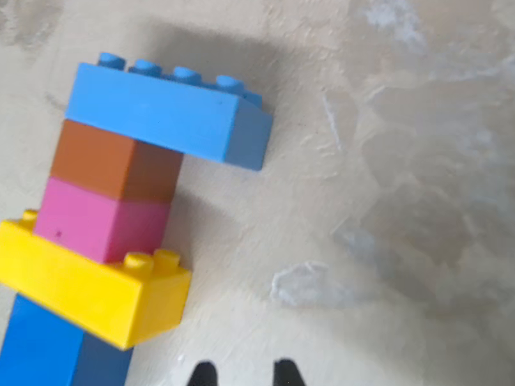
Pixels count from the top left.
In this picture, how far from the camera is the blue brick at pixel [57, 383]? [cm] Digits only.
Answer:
14
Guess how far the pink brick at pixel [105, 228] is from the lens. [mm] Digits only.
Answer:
139
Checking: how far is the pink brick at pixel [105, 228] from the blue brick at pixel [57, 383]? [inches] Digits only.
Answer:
2
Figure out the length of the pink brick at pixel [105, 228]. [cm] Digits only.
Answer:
4
